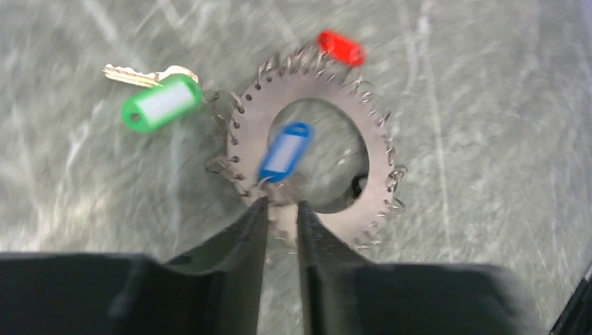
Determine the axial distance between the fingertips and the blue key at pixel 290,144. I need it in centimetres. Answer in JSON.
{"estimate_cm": 7}
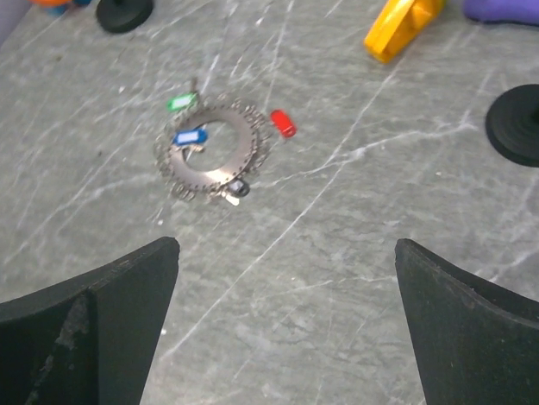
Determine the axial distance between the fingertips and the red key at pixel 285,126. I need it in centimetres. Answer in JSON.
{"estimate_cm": 33}
